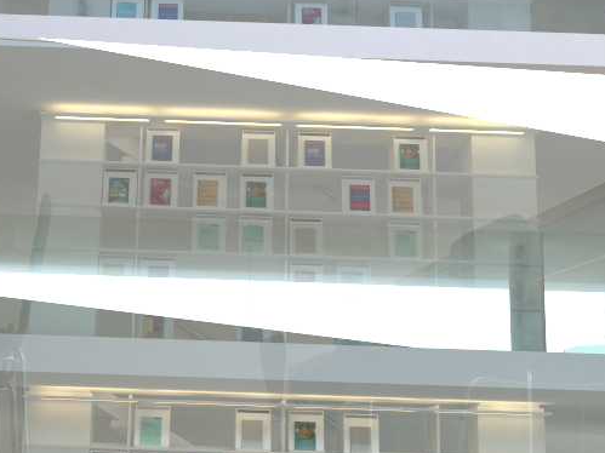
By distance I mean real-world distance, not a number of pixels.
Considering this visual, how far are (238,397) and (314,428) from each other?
4.8 inches

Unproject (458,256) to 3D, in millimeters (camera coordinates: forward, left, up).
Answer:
(1701, -239, -46)

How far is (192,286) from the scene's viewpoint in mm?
1605

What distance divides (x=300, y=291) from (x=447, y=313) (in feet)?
0.76

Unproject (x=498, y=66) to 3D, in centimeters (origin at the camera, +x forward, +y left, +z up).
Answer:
(712, -124, 103)

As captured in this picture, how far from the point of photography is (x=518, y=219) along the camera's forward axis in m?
1.73

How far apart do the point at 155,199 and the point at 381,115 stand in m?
0.38

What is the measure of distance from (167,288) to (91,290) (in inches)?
4.5

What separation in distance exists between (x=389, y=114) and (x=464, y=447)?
1.73 ft

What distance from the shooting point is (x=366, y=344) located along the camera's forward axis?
1639 millimetres

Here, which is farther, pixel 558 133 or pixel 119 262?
pixel 558 133

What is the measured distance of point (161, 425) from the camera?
5.08ft

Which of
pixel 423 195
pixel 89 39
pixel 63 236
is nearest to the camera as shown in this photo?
pixel 63 236

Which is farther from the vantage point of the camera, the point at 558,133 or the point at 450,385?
the point at 558,133

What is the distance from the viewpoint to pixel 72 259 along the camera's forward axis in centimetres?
158

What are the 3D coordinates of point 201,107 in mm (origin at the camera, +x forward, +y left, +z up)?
(1671, 157, 186)

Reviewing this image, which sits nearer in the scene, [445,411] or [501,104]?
[445,411]

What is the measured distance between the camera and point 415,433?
1.62m

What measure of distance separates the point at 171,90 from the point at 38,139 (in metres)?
0.22

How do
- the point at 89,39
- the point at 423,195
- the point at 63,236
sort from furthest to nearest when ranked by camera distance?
the point at 89,39, the point at 423,195, the point at 63,236

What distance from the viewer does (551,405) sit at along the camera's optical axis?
65.9 inches

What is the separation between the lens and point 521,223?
5.69 ft

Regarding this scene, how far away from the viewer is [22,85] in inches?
63.8
